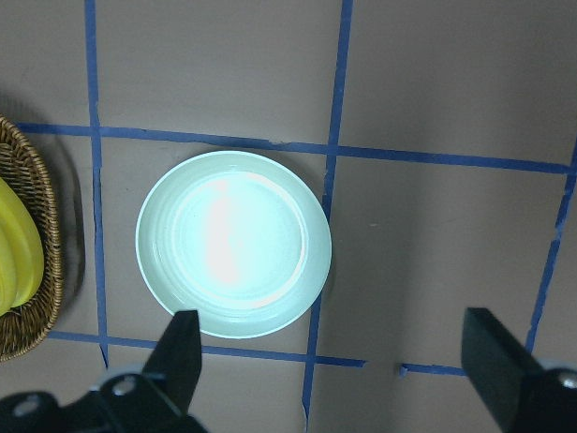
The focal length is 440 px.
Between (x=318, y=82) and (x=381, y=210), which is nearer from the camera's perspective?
(x=318, y=82)

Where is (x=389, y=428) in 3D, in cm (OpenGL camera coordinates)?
(12.0, -25.4, -51.9)

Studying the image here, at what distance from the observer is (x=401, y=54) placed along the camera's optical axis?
0.409 m

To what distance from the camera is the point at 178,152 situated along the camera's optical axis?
447mm

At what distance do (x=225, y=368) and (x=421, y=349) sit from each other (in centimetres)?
22.6

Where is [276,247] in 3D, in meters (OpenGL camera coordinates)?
(-0.012, -0.033, -0.460)

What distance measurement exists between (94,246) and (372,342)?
32.5 cm

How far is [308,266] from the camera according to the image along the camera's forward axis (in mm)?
455

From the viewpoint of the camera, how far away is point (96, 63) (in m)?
0.428

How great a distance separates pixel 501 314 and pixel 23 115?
0.542 metres

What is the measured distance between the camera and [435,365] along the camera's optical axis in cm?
49.3

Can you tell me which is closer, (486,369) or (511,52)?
(486,369)

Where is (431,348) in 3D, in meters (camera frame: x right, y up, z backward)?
(0.160, -0.148, -0.487)

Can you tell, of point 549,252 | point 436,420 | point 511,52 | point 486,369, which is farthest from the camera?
point 436,420

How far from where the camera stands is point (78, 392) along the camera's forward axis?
532 mm

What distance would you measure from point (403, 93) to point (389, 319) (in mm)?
240

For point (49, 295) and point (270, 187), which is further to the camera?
point (49, 295)

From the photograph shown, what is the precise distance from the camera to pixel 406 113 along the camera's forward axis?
42.3 cm

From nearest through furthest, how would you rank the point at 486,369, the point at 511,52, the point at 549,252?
the point at 486,369
the point at 511,52
the point at 549,252

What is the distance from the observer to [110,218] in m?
0.470

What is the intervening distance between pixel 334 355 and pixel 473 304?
0.536 feet

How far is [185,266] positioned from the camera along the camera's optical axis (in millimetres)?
472

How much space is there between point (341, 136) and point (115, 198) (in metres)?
0.243
